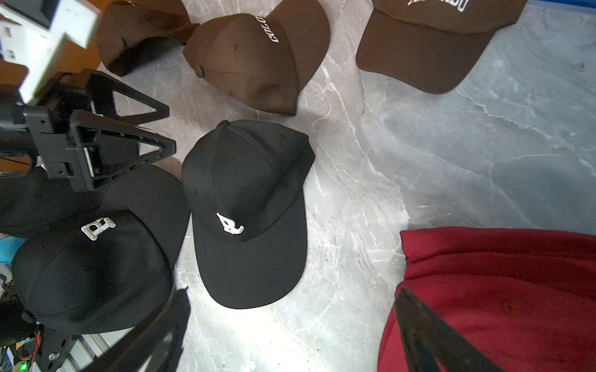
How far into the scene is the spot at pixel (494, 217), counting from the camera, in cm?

24.2

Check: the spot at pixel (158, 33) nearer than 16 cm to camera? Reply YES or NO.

NO

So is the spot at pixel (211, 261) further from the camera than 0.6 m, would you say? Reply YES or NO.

NO

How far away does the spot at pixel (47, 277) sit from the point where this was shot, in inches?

9.6

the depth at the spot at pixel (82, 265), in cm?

26.2

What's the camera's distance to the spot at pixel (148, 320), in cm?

7.4

